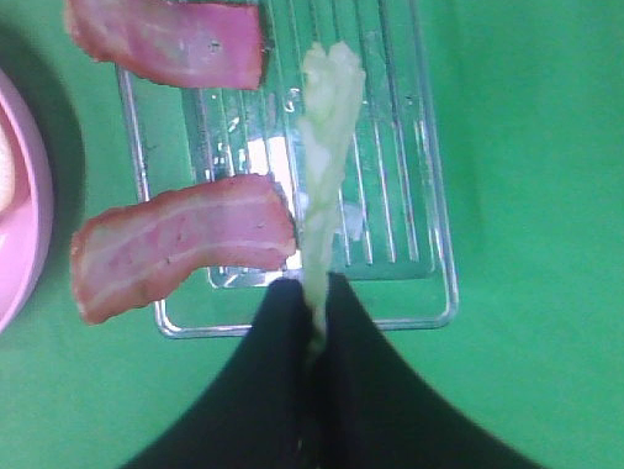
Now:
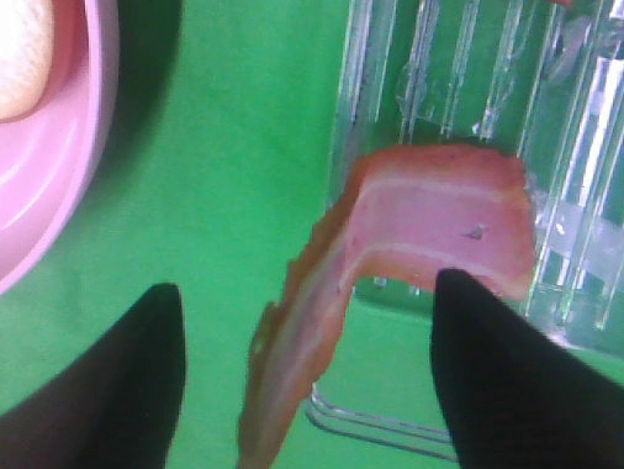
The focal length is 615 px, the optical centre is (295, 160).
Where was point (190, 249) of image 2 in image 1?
hidden
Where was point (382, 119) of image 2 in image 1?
[197, 174]
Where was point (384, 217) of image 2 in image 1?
[206, 227]
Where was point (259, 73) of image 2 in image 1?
[130, 167]
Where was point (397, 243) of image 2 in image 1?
[220, 242]
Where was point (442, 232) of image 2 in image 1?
[242, 228]
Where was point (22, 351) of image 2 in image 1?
[35, 384]
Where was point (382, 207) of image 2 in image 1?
[202, 221]
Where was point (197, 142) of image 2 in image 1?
hidden
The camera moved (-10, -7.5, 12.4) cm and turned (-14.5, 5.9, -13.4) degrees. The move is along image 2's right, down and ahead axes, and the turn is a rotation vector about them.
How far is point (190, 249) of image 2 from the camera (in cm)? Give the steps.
Same point in image 1: hidden, so can't triangulate
Estimated depth ≈ 20.8 cm
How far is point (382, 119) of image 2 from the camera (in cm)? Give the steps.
Same point in image 1: (197, 174)
Lens distortion: small
Without the rotation = (197, 174) rotated by (14.5, -5.9, 13.4) degrees = (145, -17)
Disparity in x = 145 - 382 = -237 px
Pixels from centre = 145 - 295 = -150 px
Depth = (focal length × move right - pixels from centre × move ahead) / disparity = (615 × (-10) - (-150) × 12.4) / (-237) = (-6150 - (-1860)) / (-237) = -4290 / (-237) = 18.1 cm
